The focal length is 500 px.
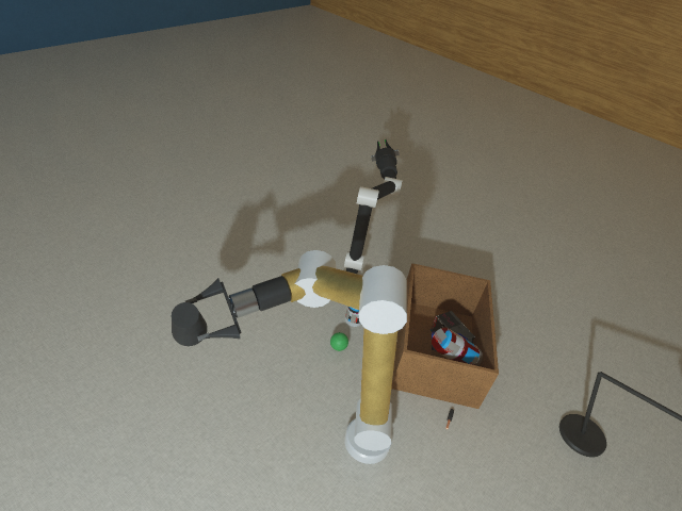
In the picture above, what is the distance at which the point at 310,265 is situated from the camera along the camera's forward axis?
3.762 ft

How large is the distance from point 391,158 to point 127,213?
40.12 inches

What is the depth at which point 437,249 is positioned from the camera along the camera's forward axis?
2.012 m

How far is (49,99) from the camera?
249.6cm

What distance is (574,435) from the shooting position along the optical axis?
1.421 metres

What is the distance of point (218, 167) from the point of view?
88.24 inches

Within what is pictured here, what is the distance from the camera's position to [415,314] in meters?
1.714

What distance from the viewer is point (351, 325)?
1635mm

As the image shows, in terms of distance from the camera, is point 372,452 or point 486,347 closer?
point 372,452

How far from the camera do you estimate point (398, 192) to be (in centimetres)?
172.2

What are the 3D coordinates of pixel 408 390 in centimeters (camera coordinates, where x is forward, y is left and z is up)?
(146.4, -19.6, -39.1)

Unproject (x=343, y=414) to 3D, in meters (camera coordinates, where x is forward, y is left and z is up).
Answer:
(1.385, -0.007, -0.438)

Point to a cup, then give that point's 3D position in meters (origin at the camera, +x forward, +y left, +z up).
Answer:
(188,324), at (1.025, 0.313, -0.141)

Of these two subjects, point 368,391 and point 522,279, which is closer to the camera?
point 368,391

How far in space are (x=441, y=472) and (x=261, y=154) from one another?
1622 millimetres

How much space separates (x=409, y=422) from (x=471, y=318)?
0.491 metres

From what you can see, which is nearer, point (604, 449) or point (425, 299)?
point (604, 449)

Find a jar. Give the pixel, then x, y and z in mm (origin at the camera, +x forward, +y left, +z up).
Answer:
(456, 347), at (1398, -319, -255)

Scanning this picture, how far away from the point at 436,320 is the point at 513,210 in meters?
0.940
